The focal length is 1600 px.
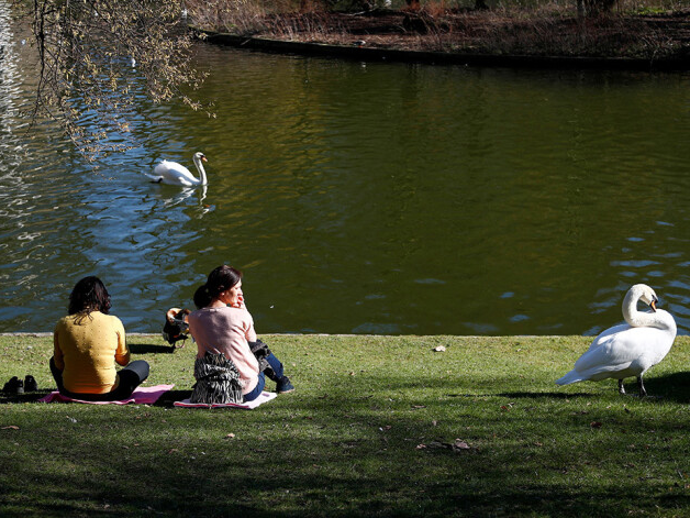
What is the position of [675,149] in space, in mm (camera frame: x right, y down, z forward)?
(8697, -2894, 42195)

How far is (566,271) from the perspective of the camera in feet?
93.1

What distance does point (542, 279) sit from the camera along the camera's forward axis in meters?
27.7

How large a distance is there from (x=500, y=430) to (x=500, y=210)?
21.6 m

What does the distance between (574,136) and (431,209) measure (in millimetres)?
11664

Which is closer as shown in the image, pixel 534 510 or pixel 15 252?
pixel 534 510

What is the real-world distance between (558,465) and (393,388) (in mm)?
5161

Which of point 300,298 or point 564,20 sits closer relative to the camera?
point 300,298

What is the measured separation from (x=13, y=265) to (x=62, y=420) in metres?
17.0

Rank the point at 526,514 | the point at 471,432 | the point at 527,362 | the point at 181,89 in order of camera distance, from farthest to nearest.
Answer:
the point at 181,89, the point at 527,362, the point at 471,432, the point at 526,514

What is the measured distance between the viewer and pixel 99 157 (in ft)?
136

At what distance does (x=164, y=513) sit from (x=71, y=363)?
185 inches

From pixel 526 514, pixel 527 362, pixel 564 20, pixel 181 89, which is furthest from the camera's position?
pixel 564 20

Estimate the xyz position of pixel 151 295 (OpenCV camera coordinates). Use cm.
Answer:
(-330, 62, 2729)

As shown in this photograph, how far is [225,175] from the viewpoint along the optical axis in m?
41.3

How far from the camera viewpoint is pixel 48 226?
3386cm

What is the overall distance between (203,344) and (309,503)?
4327 millimetres

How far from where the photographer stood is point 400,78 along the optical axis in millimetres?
65931

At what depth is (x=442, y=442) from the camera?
12435mm

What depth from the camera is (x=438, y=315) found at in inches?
1004

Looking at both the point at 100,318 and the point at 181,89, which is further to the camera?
the point at 181,89

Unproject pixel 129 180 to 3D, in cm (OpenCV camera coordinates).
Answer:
(-547, -198, 4064)

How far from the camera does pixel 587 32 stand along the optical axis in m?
71.0
